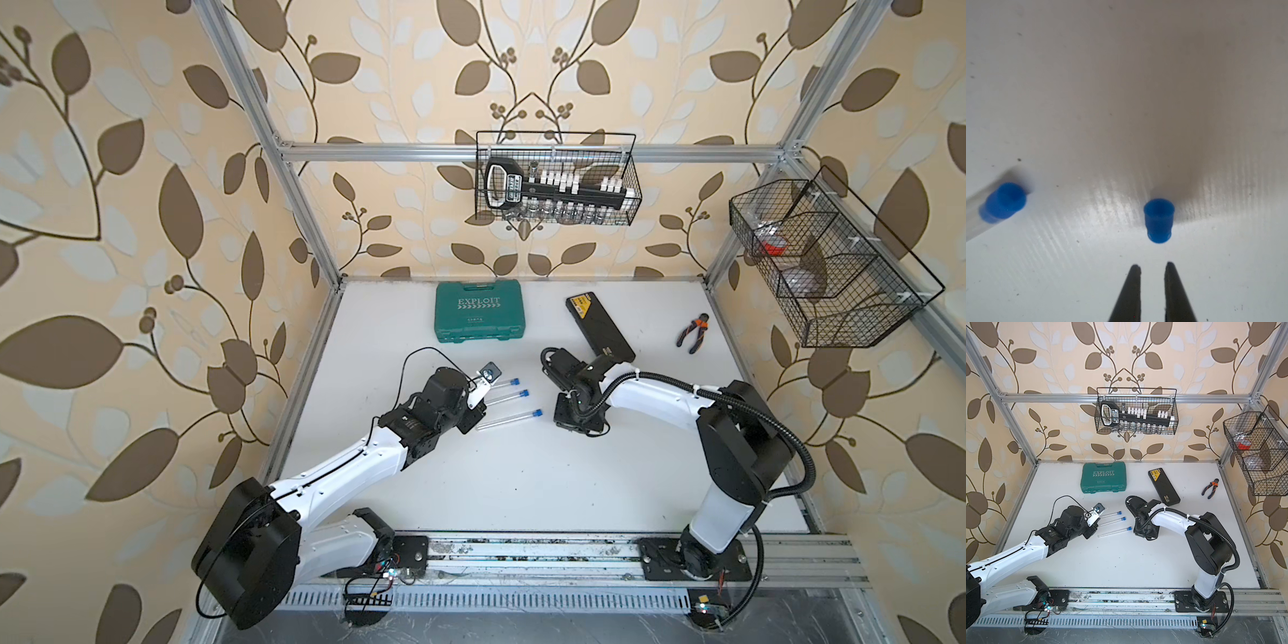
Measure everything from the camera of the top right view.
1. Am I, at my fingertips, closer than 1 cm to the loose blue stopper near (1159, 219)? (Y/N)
N
